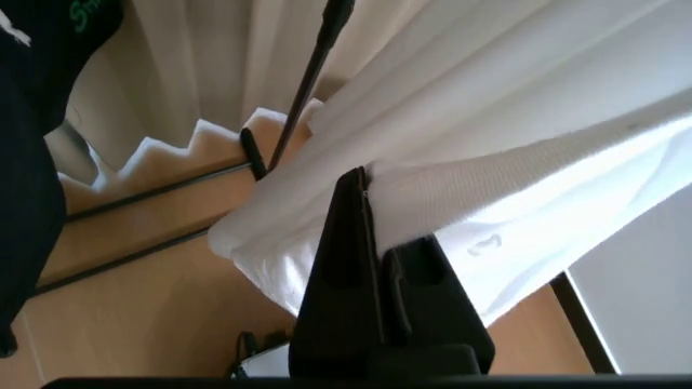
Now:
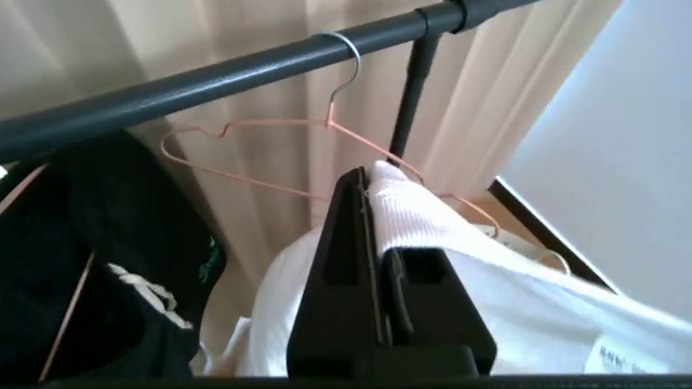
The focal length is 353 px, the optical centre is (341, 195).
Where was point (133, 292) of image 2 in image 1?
out of view
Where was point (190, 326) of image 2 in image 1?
[31, 44]
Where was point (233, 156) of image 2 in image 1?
out of view
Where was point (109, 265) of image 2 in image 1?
out of view
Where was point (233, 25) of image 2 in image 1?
out of view
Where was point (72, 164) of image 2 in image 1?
out of view
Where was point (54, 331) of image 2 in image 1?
out of view
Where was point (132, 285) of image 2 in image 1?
out of view
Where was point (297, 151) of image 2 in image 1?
out of view
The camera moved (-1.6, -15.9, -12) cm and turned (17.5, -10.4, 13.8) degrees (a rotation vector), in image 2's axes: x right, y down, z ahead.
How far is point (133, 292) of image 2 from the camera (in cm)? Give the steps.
Match in image 1: out of view, so can't triangulate
Depth by eye ~ 40.3 cm
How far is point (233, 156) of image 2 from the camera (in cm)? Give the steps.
Match in image 1: out of view, so can't triangulate
Depth by eye ~ 63.2 cm
